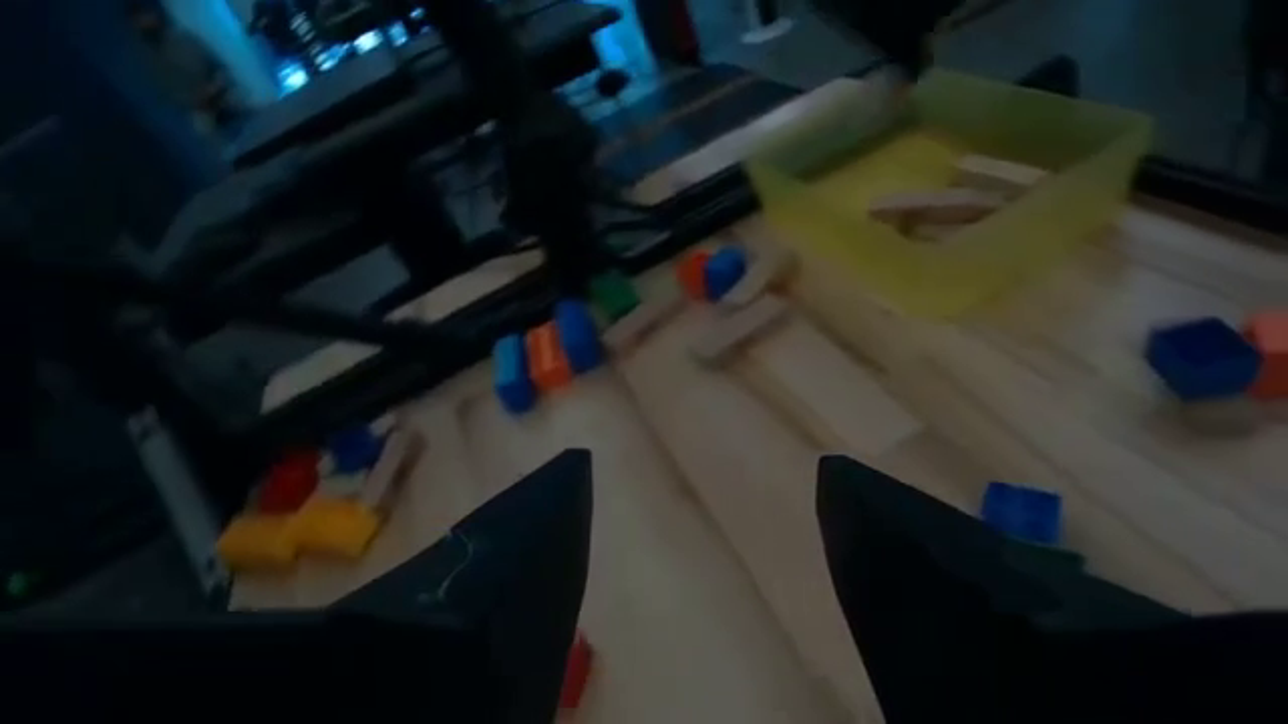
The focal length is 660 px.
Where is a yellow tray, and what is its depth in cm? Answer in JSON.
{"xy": [848, 157], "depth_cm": 63.8}
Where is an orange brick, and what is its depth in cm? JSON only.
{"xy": [548, 360], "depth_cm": 52.8}
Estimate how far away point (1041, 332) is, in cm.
40.8
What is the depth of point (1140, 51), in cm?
213.8
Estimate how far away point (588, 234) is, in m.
0.587
